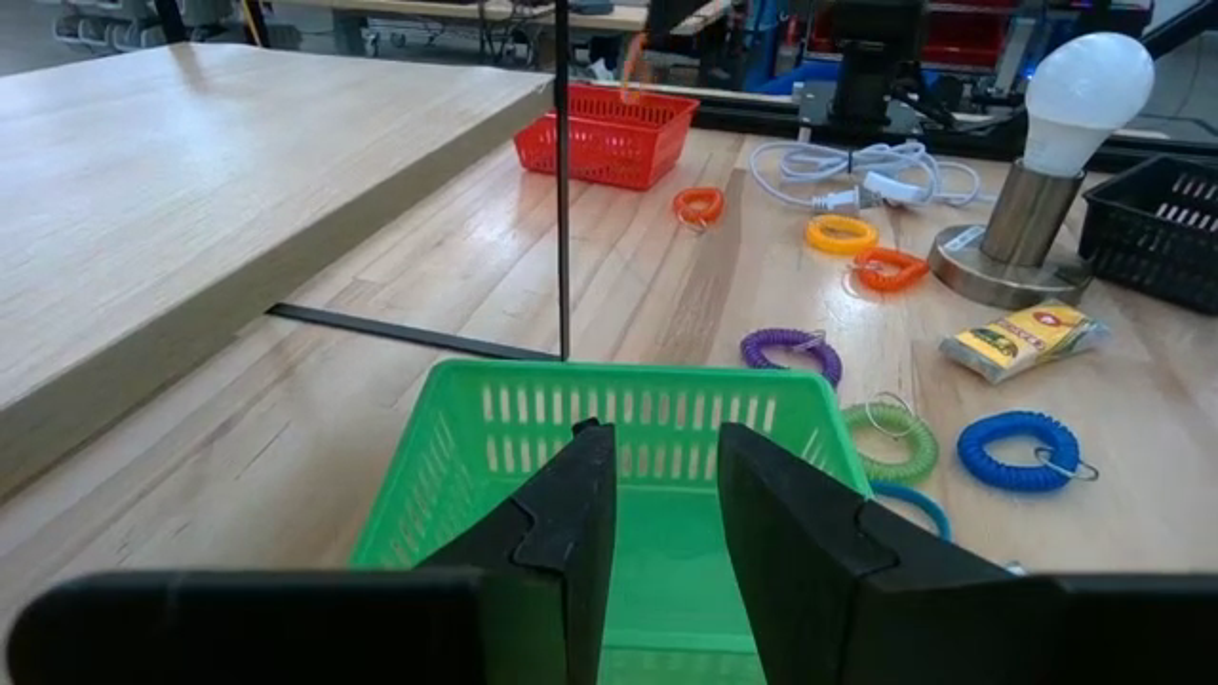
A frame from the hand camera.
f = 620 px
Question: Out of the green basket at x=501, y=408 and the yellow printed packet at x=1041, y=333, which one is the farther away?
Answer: The yellow printed packet.

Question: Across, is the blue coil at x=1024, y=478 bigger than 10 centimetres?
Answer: No.

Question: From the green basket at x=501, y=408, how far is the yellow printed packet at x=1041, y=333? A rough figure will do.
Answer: 30 centimetres.

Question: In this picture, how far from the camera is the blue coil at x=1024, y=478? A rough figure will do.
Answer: 27 centimetres.

